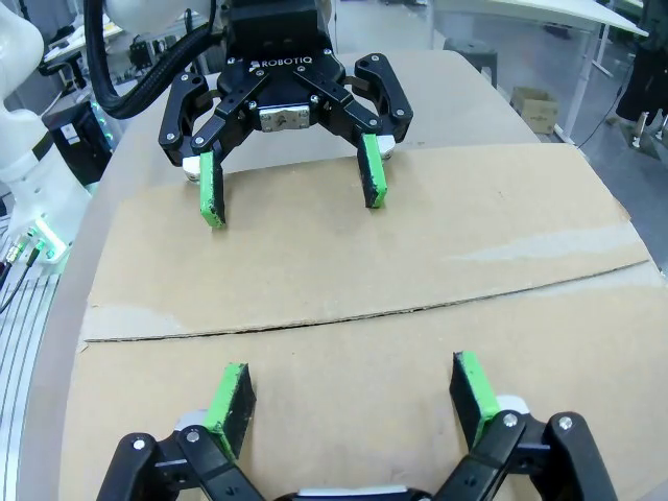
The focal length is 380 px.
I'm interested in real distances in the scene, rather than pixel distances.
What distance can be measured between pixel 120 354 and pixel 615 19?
2.051 m

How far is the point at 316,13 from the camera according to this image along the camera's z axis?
19.3 centimetres

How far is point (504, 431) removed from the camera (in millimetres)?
87

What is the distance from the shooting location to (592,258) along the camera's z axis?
18.5 centimetres

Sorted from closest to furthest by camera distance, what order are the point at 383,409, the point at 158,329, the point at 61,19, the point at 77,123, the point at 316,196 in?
the point at 383,409 < the point at 158,329 < the point at 316,196 < the point at 77,123 < the point at 61,19

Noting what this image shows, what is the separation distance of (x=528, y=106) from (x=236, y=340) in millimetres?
2134

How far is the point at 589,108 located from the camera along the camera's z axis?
2045 millimetres

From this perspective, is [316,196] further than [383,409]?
Yes

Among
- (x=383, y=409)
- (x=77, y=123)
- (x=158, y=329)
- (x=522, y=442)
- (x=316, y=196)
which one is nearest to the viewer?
(x=522, y=442)

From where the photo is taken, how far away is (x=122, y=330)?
177mm

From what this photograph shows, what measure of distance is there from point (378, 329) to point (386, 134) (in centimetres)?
11.3

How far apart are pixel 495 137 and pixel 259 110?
1.107 feet

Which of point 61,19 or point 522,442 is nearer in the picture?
point 522,442

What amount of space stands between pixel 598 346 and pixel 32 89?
12.027 ft

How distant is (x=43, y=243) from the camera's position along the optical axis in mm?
507

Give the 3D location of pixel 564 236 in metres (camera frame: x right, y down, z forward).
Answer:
(0.136, -0.012, 0.196)

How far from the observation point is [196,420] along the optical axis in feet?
0.333

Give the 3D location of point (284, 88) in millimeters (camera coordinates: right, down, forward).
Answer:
(-31, -106, 220)

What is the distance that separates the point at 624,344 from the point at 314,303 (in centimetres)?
16.3

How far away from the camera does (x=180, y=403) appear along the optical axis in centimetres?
15.3

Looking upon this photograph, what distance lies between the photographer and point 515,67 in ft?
6.914

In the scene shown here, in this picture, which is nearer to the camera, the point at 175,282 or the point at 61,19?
the point at 175,282

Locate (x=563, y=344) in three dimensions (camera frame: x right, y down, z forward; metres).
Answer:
(0.110, 0.042, 0.156)
